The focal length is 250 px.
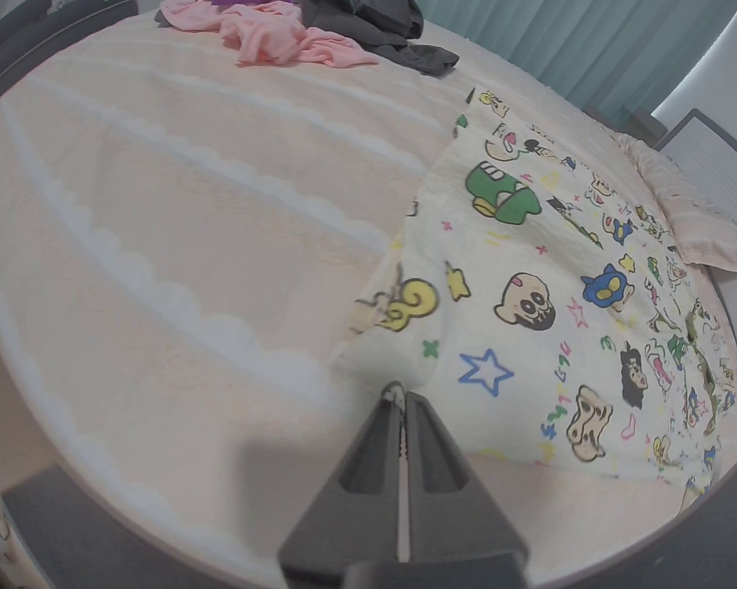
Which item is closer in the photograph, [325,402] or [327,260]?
[325,402]

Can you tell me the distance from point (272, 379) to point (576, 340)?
0.536 ft

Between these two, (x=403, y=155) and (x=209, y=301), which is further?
(x=403, y=155)

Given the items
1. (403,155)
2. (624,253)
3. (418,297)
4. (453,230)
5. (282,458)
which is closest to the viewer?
(282,458)

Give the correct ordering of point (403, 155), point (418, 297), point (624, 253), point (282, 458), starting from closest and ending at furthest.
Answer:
point (282, 458) < point (418, 297) < point (403, 155) < point (624, 253)

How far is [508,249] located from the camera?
0.463ft

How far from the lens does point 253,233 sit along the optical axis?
4.43 inches

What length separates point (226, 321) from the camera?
0.095 m

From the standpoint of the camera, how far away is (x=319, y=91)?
0.596ft

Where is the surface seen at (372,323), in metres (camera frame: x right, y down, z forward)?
(0.001, 0.012, 0.104)

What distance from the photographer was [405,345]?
3.92 inches

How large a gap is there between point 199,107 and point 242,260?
0.497 feet

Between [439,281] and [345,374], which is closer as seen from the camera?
[345,374]

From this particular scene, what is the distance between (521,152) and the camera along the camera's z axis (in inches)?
8.25

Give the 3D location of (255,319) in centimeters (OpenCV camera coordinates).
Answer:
(-4.5, 1.1, 9.8)

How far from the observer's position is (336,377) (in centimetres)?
9.5

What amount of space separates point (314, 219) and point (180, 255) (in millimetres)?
66

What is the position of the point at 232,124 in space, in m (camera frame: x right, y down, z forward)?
(-0.099, -0.115, 0.141)

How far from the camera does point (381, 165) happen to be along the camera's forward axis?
0.501 ft

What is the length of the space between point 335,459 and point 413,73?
0.402 m

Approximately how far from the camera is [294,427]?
8.5cm

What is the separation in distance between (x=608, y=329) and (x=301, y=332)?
207mm

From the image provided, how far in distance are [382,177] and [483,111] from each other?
0.194 meters
